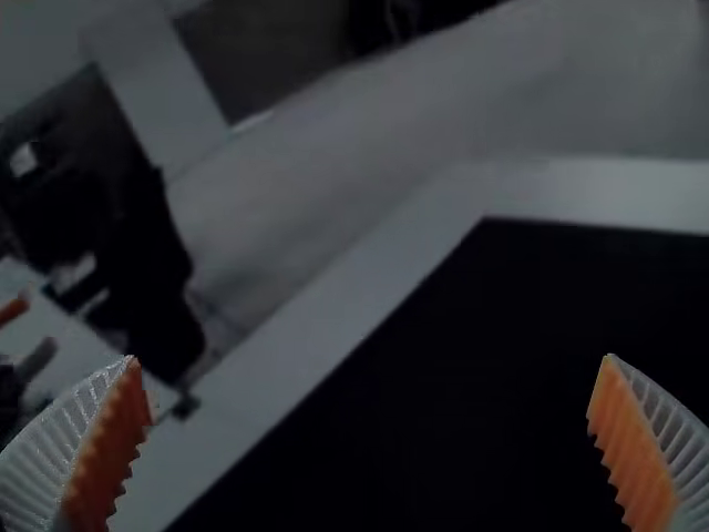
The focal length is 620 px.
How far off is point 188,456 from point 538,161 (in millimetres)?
916

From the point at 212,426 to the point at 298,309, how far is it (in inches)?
11.62

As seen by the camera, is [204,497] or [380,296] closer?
[204,497]

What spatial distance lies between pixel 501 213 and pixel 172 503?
761mm

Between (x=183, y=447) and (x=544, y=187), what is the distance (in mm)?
801

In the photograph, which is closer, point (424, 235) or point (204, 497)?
point (204, 497)

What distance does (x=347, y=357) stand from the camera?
2.927 feet

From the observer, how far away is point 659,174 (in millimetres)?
994

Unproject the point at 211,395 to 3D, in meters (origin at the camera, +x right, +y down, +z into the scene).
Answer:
(-0.243, 0.185, 0.937)

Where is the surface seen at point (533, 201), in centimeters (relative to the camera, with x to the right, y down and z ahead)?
(31.8, -14.6, 109.8)

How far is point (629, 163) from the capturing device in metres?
1.081

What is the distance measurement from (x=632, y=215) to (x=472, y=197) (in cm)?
37.5

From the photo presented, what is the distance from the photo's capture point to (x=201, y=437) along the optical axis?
846mm

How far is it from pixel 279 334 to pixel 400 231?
335 millimetres

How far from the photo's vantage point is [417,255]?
1088 millimetres

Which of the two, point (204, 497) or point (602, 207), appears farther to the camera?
point (602, 207)

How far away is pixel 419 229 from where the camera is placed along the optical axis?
46.13 inches

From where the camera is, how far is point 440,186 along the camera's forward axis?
1326mm

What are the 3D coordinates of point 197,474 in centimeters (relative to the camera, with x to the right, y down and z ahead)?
(-22.5, 26.7, 76.9)

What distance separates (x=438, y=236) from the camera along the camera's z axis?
111.9 centimetres

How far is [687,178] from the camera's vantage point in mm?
942
